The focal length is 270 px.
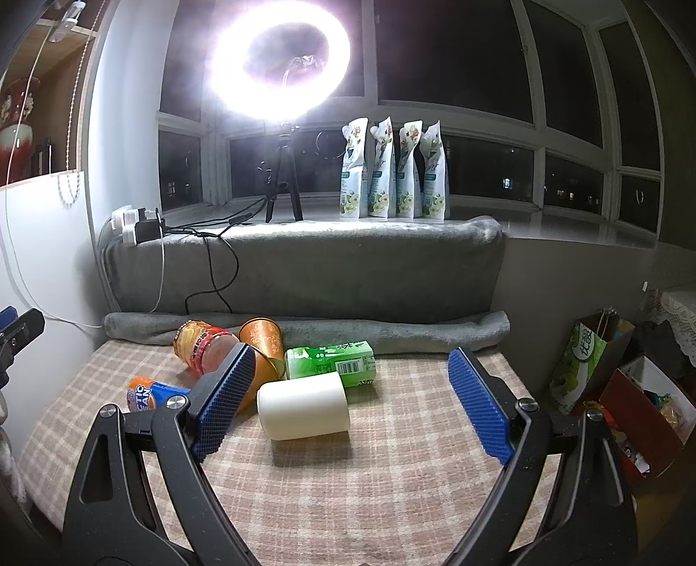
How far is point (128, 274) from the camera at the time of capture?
1.420 feet

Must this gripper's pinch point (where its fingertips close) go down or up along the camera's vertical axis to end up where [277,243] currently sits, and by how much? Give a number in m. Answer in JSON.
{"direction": "up", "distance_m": 0.088}

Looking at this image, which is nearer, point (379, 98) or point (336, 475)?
point (336, 475)

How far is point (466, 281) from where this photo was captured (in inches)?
17.18

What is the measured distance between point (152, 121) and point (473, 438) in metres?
1.055

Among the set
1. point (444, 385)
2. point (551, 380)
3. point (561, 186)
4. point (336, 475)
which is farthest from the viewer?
point (561, 186)

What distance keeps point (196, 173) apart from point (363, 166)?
86.9 centimetres

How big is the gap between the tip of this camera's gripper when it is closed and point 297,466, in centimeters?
20.9

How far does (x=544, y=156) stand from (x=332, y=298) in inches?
52.79

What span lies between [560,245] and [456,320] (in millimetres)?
273

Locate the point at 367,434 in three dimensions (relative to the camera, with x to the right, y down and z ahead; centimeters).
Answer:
(2.2, 18.9, 28.0)

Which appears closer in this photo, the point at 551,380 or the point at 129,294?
the point at 129,294

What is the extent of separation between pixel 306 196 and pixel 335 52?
79.8cm

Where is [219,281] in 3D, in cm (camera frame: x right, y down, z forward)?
(-23.0, 1.1, 43.4)

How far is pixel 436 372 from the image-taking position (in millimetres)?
377

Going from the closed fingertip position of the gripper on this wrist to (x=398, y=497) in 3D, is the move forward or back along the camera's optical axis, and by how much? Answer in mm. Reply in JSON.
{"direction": "forward", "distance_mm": 64}

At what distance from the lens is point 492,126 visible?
99.7cm

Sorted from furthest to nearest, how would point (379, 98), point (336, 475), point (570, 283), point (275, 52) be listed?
point (379, 98) → point (570, 283) → point (275, 52) → point (336, 475)

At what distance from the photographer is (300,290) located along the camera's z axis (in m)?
0.442

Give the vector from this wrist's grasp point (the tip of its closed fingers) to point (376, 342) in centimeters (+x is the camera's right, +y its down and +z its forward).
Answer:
(4.2, 6.8, 28.2)

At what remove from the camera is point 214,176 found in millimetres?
1041

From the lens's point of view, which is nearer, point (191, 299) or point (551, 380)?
point (191, 299)

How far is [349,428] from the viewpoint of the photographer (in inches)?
10.55

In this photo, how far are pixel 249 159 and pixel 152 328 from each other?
938mm

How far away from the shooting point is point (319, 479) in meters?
0.219

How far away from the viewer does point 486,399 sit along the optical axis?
7.6 centimetres

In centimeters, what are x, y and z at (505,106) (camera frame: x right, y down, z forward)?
(77.9, -84.3, 96.8)
